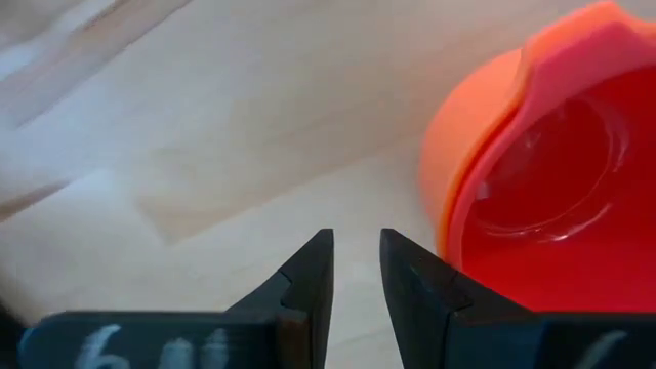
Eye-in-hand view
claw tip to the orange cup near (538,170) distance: 7.4 cm
